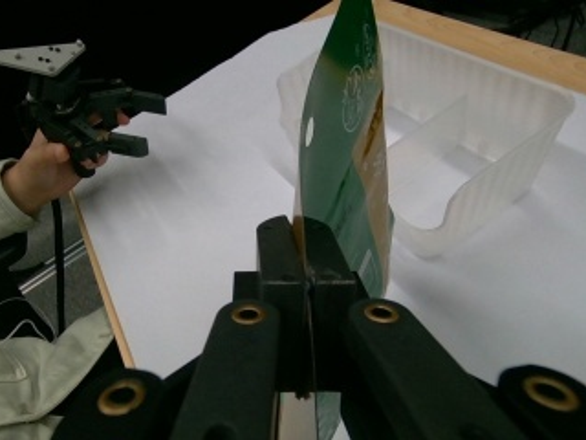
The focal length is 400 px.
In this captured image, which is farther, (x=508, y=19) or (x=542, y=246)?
(x=508, y=19)

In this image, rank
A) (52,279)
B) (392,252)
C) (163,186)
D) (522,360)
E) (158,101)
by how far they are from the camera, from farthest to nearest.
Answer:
1. (52,279)
2. (163,186)
3. (158,101)
4. (392,252)
5. (522,360)

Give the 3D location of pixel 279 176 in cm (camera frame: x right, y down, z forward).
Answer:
(-1.7, -4.9, 45.7)

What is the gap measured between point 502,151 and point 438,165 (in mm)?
56

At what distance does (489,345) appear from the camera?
0.300m

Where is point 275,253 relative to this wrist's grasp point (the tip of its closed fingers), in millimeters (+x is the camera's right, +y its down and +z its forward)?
(-3, 1, -23)

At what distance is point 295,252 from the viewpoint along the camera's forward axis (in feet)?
0.298

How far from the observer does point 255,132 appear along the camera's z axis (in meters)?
0.517

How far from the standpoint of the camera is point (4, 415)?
330mm

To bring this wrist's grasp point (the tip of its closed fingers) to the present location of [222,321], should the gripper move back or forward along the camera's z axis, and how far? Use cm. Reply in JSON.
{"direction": "back", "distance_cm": 4.6}

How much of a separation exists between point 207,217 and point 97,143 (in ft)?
0.453

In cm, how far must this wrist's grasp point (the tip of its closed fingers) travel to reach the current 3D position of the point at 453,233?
24.8

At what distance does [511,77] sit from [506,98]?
19 mm

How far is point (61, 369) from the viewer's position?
38.6cm

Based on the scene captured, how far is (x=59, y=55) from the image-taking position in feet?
1.217

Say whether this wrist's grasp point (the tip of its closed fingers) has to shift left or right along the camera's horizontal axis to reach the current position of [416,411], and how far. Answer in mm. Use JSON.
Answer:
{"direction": "right", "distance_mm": 17}

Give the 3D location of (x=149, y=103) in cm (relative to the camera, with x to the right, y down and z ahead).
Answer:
(-17.0, -13.8, 45.7)

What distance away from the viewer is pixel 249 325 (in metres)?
0.067

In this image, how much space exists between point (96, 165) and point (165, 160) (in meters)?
0.089

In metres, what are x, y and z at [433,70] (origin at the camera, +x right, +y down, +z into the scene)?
(0.134, -0.144, 0.395)

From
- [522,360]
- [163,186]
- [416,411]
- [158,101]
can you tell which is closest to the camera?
[416,411]

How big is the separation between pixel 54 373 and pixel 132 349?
0.328ft

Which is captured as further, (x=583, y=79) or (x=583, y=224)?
(x=583, y=79)

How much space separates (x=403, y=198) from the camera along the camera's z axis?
0.393m

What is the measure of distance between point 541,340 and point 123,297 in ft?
1.204

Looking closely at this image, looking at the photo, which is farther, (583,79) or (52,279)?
(52,279)

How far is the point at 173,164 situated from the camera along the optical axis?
1.694ft
